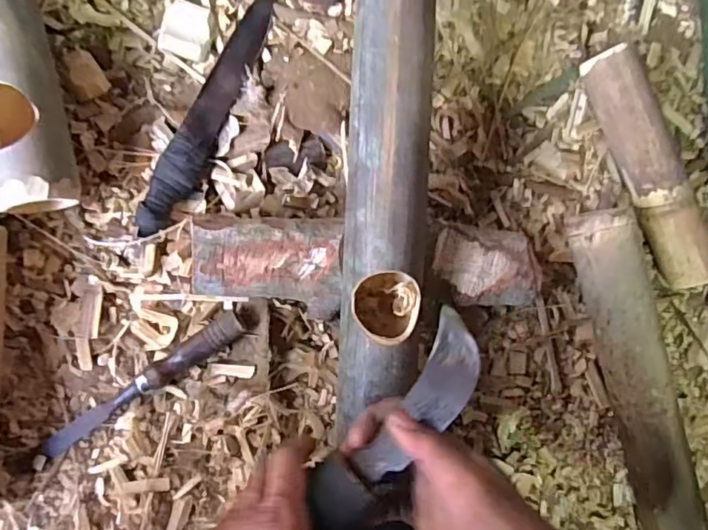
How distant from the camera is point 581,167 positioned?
1.994 feet

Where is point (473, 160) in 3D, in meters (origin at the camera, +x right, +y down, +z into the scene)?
(0.125, -0.109, 0.588)

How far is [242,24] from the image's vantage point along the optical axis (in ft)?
1.808

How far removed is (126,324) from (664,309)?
1.858 feet

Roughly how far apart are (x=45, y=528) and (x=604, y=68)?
689 millimetres

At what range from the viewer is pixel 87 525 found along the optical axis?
0.519m

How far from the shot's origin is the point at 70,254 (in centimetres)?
52.6

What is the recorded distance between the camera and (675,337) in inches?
24.69

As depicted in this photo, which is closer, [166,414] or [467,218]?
[166,414]

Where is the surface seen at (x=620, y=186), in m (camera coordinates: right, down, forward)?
(0.286, -0.084, 0.603)

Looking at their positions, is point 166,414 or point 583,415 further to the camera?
point 583,415

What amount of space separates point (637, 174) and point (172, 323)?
48.3 centimetres

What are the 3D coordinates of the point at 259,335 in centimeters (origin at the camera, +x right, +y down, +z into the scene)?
(-8.9, 6.7, 53.0)

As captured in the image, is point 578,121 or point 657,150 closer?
point 657,150

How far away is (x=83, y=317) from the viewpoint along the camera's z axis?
1.716 ft

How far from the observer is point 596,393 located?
0.605 metres

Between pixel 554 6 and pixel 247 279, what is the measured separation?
44.1cm

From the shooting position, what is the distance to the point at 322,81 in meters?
0.556

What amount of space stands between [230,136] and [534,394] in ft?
1.346

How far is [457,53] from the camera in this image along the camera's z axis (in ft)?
1.924

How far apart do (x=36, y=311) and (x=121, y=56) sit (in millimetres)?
252
